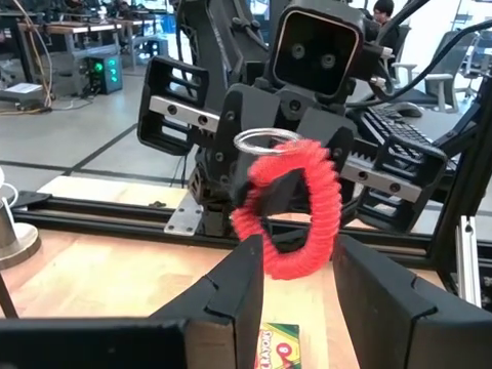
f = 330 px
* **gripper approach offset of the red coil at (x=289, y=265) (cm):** 0.9
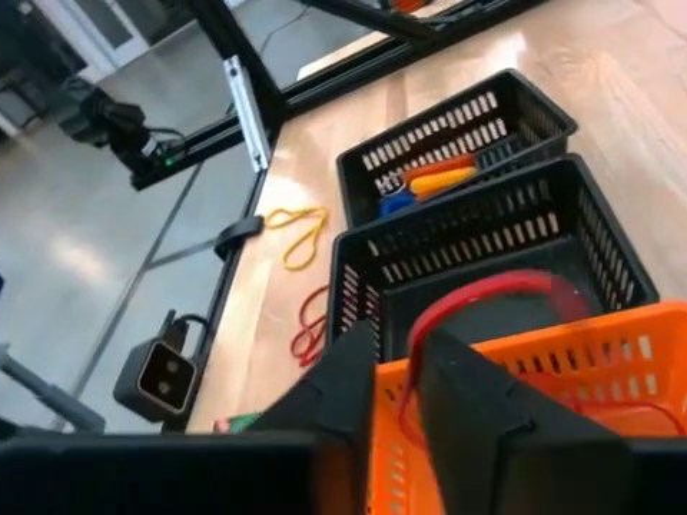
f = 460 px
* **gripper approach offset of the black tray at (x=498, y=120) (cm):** 29.6
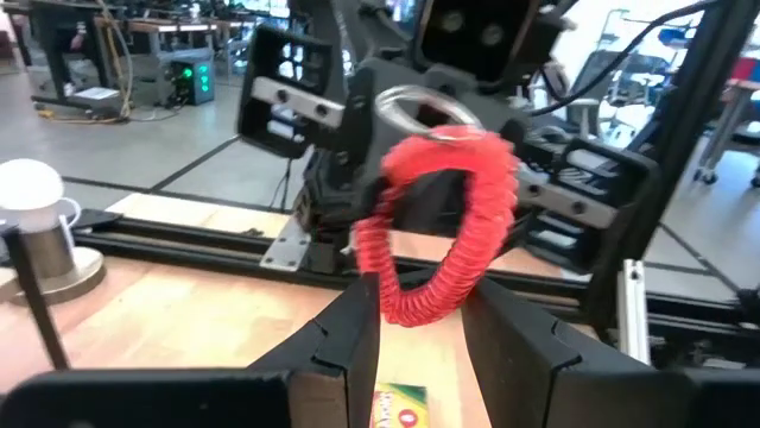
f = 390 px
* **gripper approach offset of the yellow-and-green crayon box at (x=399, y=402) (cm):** 18.4
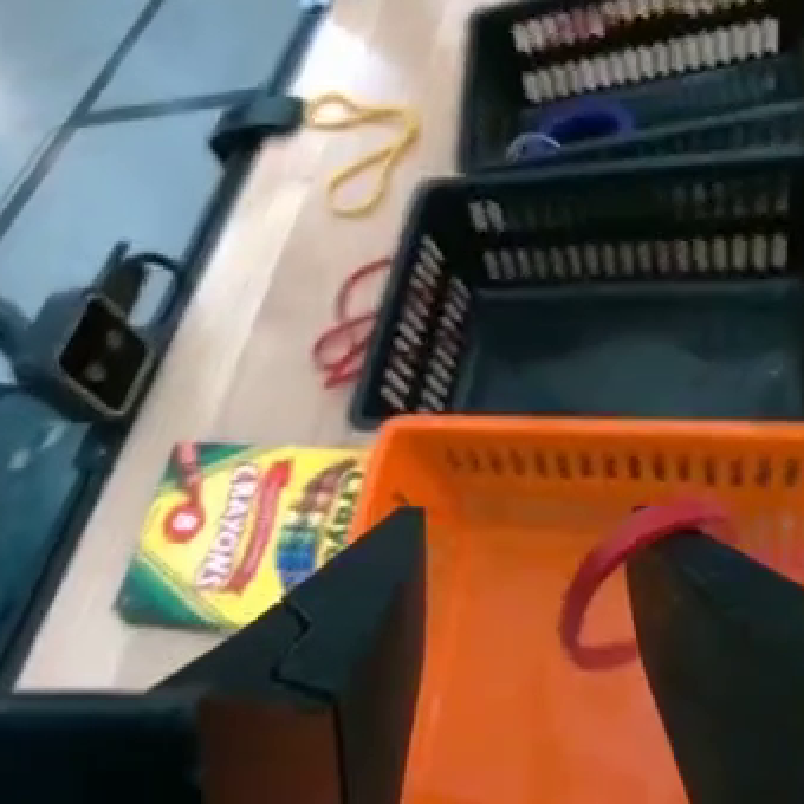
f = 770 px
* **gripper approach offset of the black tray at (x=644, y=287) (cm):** 20.7
